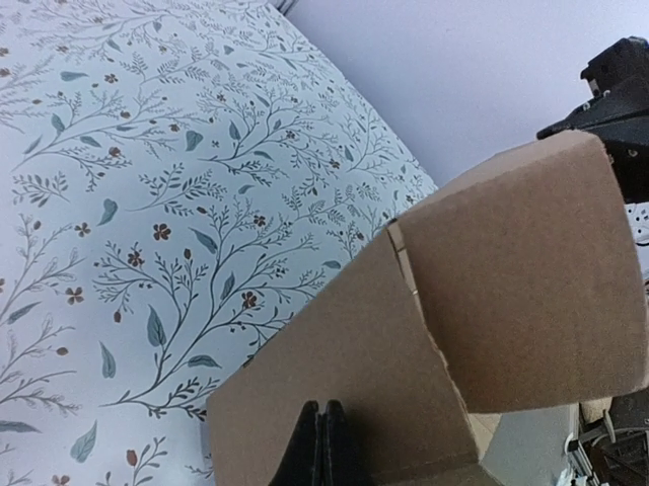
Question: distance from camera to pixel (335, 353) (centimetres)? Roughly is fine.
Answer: ~11 centimetres

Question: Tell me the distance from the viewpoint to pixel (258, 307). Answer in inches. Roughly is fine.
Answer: ~12 inches

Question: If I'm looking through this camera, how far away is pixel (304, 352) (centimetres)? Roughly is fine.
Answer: ~12 centimetres

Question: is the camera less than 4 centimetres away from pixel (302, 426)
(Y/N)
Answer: N

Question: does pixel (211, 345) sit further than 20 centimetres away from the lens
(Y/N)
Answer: Y

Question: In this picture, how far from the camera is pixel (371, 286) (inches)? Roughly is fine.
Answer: ~4 inches

